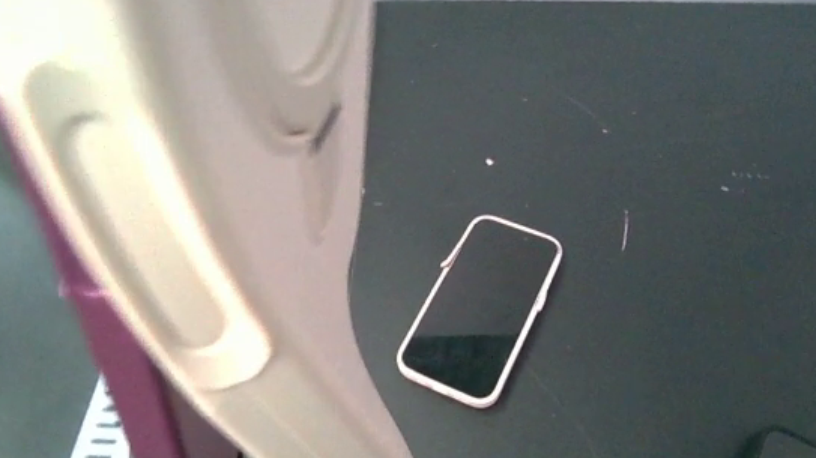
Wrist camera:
Operator: Measure the width of the phone near (459, 349) from the image.
A: 1.7 in B: 0.6 in C: 1.0 in D: 3.1 in
Robot: D
Operator: Depth reading at the phone near (459, 349)?
A: 3.9 in B: 16.5 in C: 8.0 in D: 1.9 in
Robot: B
